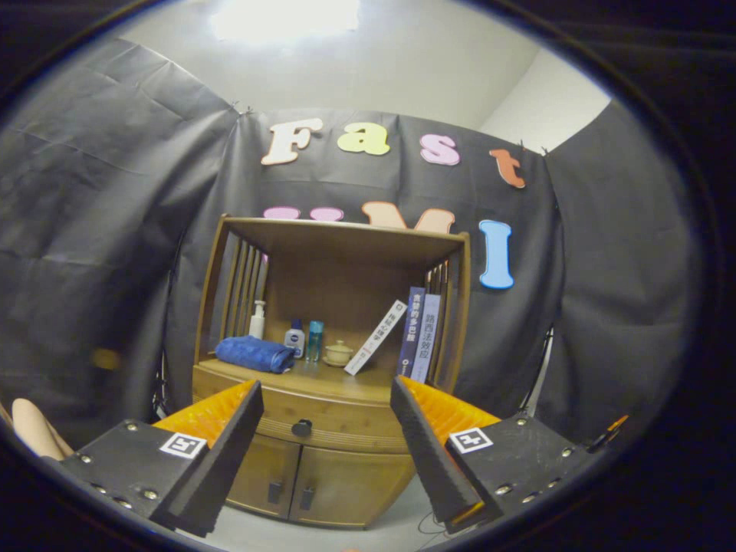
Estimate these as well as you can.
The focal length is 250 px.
Q1. What's the depth of pixel <251, 205> in this frame? Tell me briefly.
A1. Looking through the camera, pixel <251, 205> is about 0.908 metres away.

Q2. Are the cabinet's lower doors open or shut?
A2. The lower doors are shut.

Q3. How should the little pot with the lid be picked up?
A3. Gently, keeping it level so the lid stays on.

Q4. What's nearer the camera in this picture, the drawer located at <336, 418> or the rolled blue towel located at <254, 354>? Answer in a sentence.
A4. For the drawer located at <336, 418> versus the rolled blue towel located at <254, 354>, closer to the camera is the drawer.

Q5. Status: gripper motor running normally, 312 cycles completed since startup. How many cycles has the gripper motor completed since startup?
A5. It has completed 312 cycles since startup.

Q6. Depth of pixel <364, 265> from the viewer? Tell me briefly.
A6. The image puts pixel <364, 265> at a depth of 0.821 metres.

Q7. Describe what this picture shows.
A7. A two-jawed gripper faces a wooden cabinet holding a blue towel, bottles, a small pot and books, with colourful letters on the black cloth behind it.

